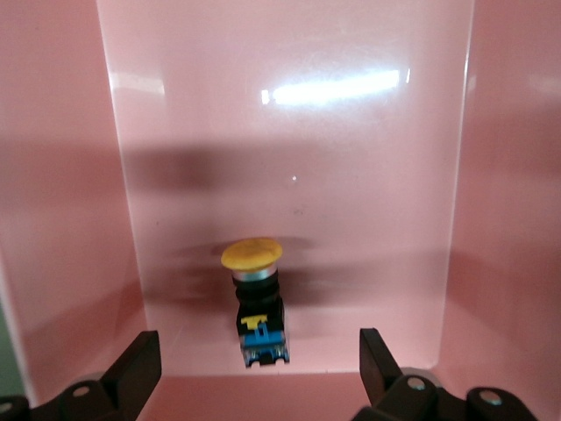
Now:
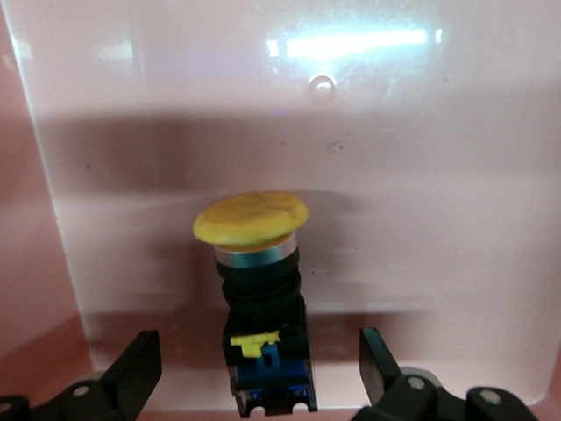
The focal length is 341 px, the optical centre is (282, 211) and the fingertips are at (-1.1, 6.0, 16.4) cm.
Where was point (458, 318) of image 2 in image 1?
[377, 311]
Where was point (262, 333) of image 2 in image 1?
[257, 315]
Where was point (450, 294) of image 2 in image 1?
[370, 295]
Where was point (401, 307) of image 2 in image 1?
[339, 304]
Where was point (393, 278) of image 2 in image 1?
[334, 286]
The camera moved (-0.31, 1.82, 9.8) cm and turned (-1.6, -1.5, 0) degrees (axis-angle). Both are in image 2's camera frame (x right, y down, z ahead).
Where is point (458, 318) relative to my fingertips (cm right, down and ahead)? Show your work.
Match in image 1: (377, 311)
Lens distortion: small
Without the rotation = (377, 311) rotated by (1.6, 1.5, 0) degrees = (386, 301)
Disparity in x = 386 - 458 = -72 px
Pixels from centre = 386 - 282 = 104 px
Depth = (focal length * move right - pixels from centre * move ahead) / disparity = (341 * (-0.31) - 104 * 9.8) / (-72) = (-105.71 - 1019.2) / (-72) = -1124.91 / (-72) = 15.6 cm
Right of the camera = (x - centre x) * depth / focal length = (458 - 282) * 15.6 / 341 = 8.1 cm
Down from the camera = (y - centre y) * depth / focal length = (318 - 211) * 15.6 / 341 = 4.9 cm
Offset = (right, down, depth) - fingertips = (8.1, 4.9, 15.6) - (-1.1, 6.0, 16.4) = (9.2, -1.1, -0.8) cm
If I closed now, would that point be between the fingertips? no
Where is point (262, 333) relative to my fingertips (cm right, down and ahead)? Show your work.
Match in image 1: (257, 315)
Lens distortion: small
Without the rotation = (257, 315) rotated by (1.6, 1.5, 0) degrees = (266, 305)
Disparity in y = 305 - 333 = -28 px
Pixels from centre = 305 - 211 = 94 px
Depth = (focal length * move down - pixels from centre * move ahead) / disparity = (341 * 1.82 - 94 * 9.8) / (-28) = (620.62 - 921.2) / (-28) = -300.58 / (-28) = 10.7 cm
Right of the camera = (x - centre x) * depth / focal length = (262 - 282) * 10.7 / 341 = -0.6 cm
Down from the camera = (y - centre y) * depth / focal length = (333 - 211) * 10.7 / 341 = 3.8 cm
Offset = (right, down, depth) - fingertips = (-0.6, 3.8, 10.7) - (-1.1, 6.0, 16.4) = (0.5, -2.2, -5.7) cm
If I closed now, would that point be between the fingertips? no
